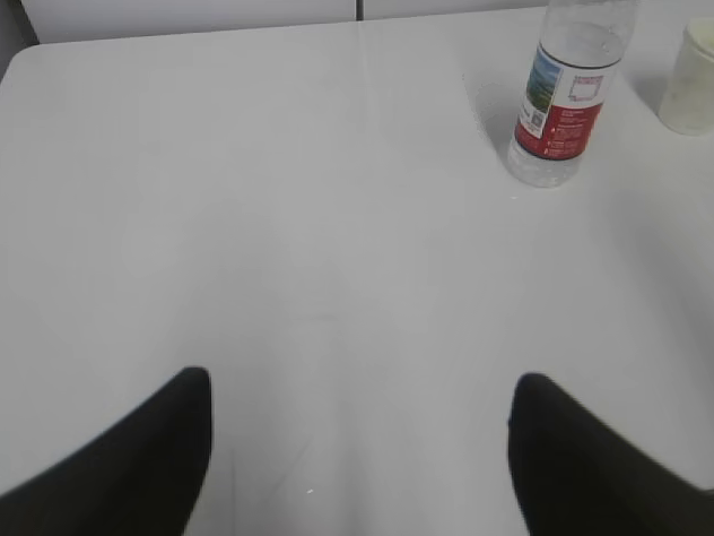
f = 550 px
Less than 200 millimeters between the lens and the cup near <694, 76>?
no
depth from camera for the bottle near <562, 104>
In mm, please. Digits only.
413
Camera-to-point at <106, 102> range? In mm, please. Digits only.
560
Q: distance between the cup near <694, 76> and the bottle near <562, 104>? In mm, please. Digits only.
166
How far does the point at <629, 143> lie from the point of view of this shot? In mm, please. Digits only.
519
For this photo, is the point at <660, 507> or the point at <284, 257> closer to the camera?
point at <660, 507>
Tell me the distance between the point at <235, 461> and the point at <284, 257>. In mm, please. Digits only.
158
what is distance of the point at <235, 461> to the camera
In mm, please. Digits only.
337
